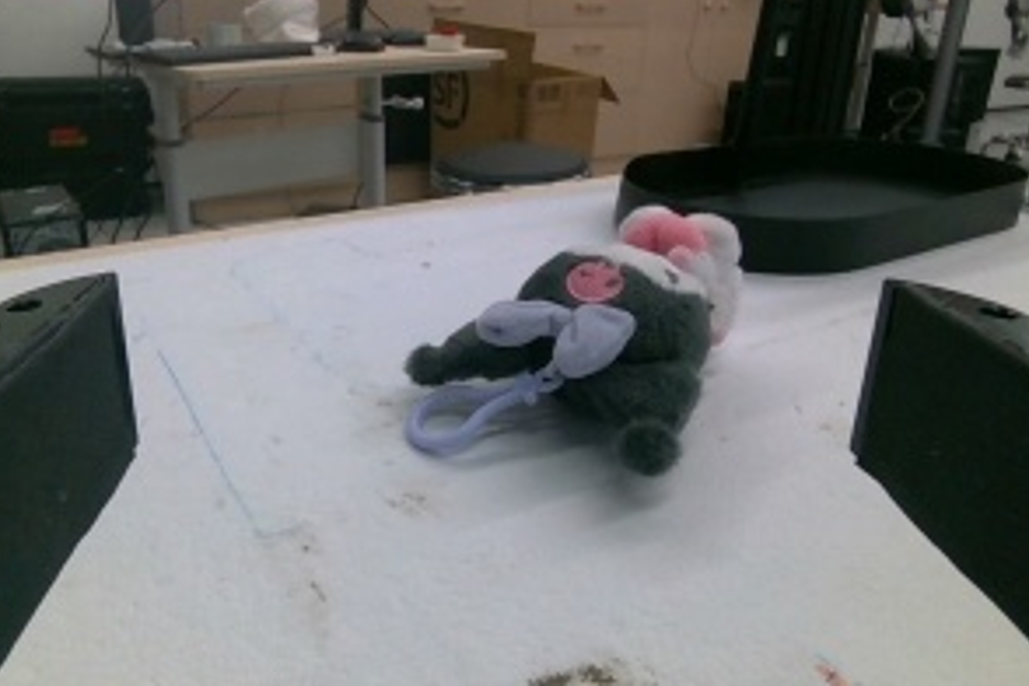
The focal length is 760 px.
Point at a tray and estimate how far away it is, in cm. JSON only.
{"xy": [841, 218], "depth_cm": 38.1}
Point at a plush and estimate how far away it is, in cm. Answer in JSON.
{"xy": [600, 341], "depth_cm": 22.4}
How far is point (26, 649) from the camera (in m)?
0.167
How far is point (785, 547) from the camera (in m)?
0.199
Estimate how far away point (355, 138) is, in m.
2.204
